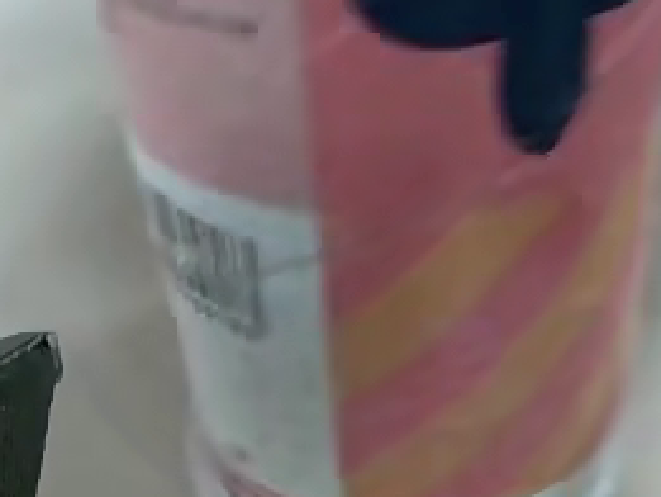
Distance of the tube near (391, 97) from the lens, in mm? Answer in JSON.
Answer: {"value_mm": 81}
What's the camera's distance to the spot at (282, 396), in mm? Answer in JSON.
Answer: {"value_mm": 105}
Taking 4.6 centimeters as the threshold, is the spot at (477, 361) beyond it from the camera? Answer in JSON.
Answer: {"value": true}
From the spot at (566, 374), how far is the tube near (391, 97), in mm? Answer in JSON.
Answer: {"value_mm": 41}
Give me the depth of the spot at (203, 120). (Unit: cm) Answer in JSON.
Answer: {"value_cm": 8.7}
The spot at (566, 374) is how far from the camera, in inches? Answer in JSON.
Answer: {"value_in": 4.2}
